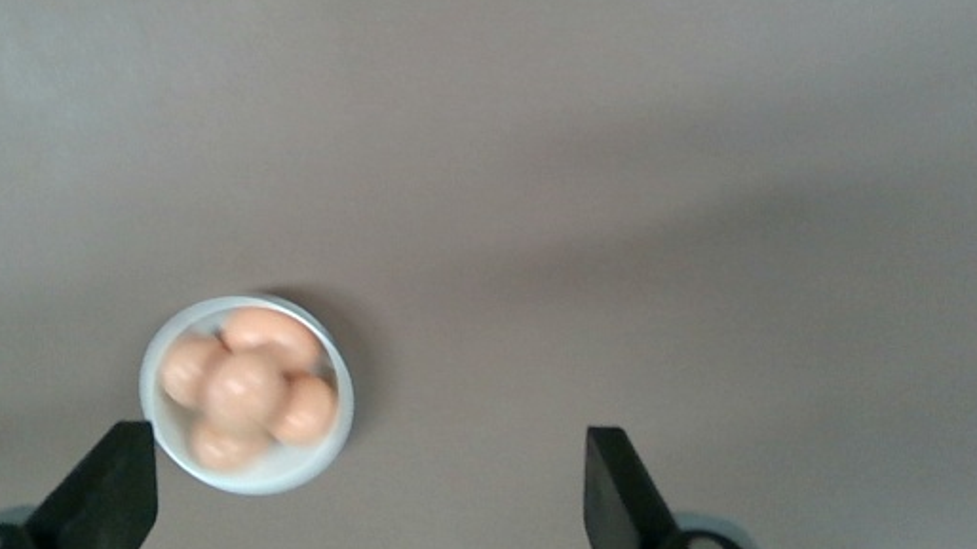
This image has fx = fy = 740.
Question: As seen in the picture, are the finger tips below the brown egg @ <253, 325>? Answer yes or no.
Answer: yes

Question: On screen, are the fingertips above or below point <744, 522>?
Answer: above

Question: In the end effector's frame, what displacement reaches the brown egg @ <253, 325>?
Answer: 8.6 cm left, 5.7 cm down, 25.8 cm forward

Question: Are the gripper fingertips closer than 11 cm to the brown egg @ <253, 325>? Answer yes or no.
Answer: no

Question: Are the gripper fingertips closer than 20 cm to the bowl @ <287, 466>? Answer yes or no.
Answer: no

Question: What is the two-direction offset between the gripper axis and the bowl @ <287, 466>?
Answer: 6.9 cm left, 14.7 cm down

